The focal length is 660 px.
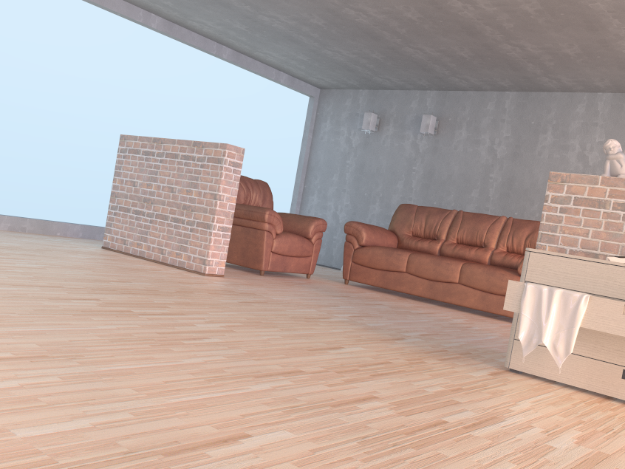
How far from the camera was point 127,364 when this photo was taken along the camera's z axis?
6.92ft

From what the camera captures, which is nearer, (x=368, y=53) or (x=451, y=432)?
(x=451, y=432)

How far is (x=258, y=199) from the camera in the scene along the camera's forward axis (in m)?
6.76

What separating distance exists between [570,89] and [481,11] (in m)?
2.31

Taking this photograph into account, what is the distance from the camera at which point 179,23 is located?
728 centimetres

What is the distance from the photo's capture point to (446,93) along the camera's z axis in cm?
814

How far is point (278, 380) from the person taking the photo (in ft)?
7.29

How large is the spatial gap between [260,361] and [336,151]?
6862 millimetres

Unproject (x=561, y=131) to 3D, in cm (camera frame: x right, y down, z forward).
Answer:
(276, -114, 721)

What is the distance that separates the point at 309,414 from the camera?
1.89 m

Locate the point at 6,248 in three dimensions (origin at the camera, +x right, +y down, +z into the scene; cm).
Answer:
(-219, 10, 476)

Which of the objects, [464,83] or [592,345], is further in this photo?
[464,83]

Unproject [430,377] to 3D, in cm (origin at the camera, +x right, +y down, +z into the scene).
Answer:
(49, 60, 270)

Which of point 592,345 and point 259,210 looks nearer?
point 592,345

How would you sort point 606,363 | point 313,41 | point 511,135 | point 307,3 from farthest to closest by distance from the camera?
point 511,135
point 313,41
point 307,3
point 606,363

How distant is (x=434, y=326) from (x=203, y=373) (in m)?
2.61

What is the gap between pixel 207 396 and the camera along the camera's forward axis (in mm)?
1901

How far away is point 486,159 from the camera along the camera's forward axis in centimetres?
773

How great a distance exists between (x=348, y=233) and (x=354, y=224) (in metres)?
0.12

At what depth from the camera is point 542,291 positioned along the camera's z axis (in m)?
2.86

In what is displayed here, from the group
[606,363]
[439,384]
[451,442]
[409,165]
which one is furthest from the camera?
[409,165]

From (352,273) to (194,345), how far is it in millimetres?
4164

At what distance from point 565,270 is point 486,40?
11.6 feet
